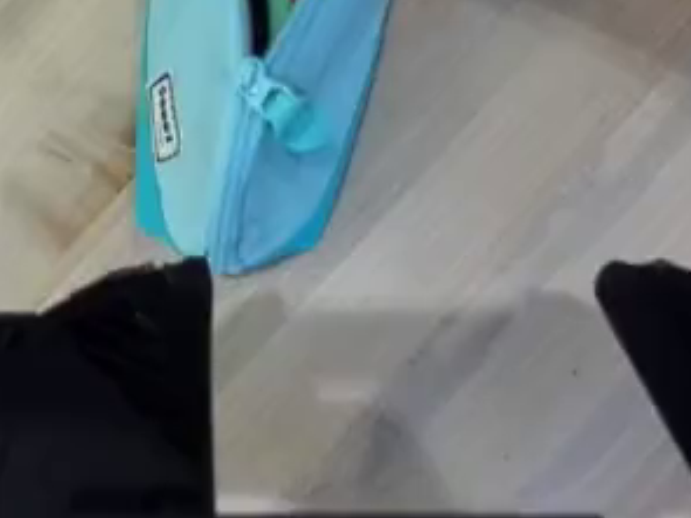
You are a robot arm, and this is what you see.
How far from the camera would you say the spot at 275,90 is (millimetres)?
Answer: 271 mm.
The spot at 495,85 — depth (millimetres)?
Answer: 365 mm.
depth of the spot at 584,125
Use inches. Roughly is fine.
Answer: 14 in.
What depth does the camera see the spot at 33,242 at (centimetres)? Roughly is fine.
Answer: 36 cm.
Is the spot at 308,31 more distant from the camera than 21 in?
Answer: Nope.
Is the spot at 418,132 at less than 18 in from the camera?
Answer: Yep.
